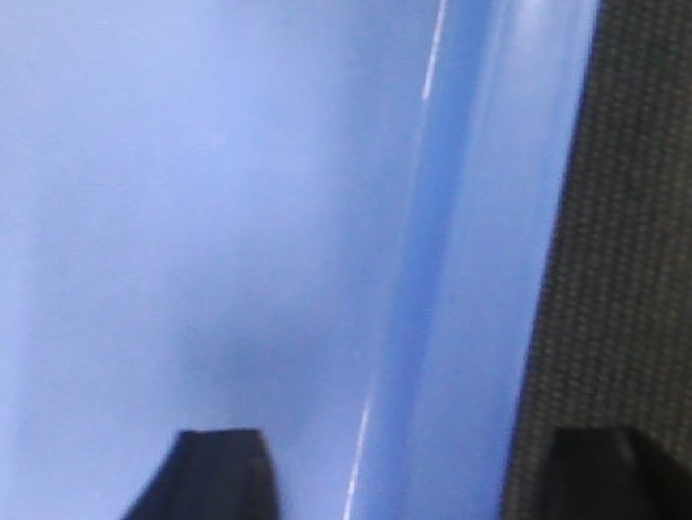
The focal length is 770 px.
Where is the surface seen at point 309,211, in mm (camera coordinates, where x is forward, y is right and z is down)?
(153, -7, -10)

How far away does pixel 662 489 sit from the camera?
9.0 centimetres

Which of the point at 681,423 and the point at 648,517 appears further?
the point at 681,423

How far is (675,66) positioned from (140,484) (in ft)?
0.434

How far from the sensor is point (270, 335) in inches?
6.10

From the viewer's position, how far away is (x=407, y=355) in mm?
153

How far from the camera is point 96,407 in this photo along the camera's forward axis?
15.7cm

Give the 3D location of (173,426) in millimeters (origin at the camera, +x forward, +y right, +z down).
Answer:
(156, -34, 33)

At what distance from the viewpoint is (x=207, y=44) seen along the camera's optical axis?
0.145m

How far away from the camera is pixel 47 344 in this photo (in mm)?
157

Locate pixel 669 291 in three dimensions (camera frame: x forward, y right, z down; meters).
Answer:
(0.148, 0.063, 0.006)

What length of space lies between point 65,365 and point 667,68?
13.1cm

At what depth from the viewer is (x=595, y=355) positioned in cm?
14.9

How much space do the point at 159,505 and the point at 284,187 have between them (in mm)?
74

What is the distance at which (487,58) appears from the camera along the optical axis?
116mm

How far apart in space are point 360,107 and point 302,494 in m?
0.077

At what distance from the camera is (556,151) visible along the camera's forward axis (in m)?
0.115

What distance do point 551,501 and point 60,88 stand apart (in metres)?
0.109

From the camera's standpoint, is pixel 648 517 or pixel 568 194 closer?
pixel 648 517

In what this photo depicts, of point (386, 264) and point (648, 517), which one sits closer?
point (648, 517)
